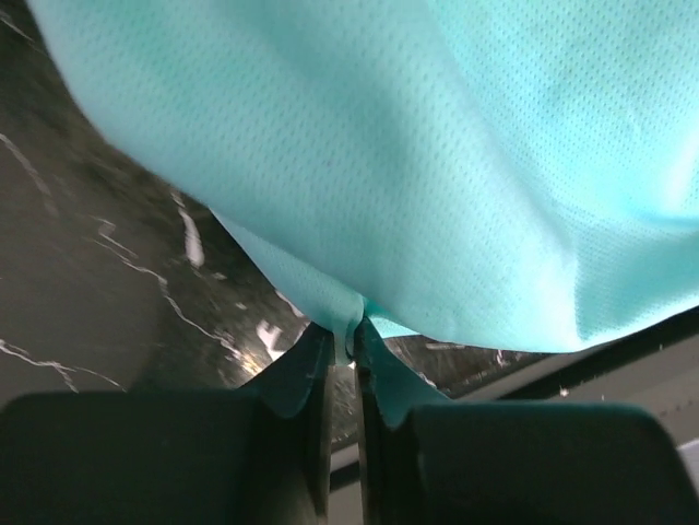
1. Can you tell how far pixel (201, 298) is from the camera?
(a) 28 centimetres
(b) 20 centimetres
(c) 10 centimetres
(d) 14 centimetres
(d)
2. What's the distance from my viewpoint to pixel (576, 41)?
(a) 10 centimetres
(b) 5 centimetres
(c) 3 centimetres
(a)
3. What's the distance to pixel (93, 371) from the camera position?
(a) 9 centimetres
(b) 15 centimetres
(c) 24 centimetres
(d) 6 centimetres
(b)
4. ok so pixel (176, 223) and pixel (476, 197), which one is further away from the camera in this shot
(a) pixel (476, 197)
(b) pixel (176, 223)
(b)
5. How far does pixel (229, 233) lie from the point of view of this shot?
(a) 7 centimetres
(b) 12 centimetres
(b)
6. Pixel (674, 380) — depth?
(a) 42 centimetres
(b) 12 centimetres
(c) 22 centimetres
(c)
